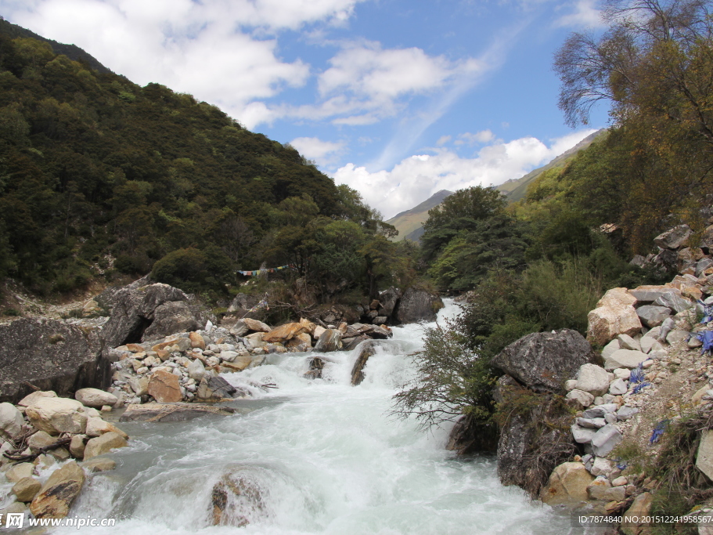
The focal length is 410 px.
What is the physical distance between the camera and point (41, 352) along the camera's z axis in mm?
8714

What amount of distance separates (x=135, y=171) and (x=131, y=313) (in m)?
27.5

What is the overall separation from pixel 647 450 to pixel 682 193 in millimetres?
7642

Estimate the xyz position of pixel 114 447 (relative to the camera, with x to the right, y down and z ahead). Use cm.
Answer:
(-415, 308, 696)

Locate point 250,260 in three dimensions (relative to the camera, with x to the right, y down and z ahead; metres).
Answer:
(-8.82, -0.59, 34.06)

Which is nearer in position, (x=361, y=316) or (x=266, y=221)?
(x=361, y=316)

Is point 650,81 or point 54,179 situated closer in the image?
point 650,81

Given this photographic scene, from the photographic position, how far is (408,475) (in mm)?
6337

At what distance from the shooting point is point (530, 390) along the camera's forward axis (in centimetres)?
612

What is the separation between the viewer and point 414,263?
3055 cm

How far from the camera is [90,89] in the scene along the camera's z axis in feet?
151

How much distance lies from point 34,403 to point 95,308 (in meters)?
16.7

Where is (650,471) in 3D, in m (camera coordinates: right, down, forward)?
(3.04, 2.10, 4.28)

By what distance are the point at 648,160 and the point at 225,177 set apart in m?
42.7

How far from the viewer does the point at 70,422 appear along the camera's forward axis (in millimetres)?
7083

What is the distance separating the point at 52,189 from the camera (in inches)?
1149

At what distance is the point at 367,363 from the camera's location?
40.7 feet

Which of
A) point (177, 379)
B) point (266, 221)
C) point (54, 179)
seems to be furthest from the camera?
point (266, 221)

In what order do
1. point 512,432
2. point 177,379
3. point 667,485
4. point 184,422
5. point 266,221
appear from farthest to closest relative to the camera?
point 266,221
point 177,379
point 184,422
point 512,432
point 667,485

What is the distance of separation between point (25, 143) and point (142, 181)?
28.8 feet

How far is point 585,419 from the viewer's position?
5341 mm

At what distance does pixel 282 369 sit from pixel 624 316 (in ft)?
30.2

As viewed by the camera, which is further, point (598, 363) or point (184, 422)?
point (184, 422)
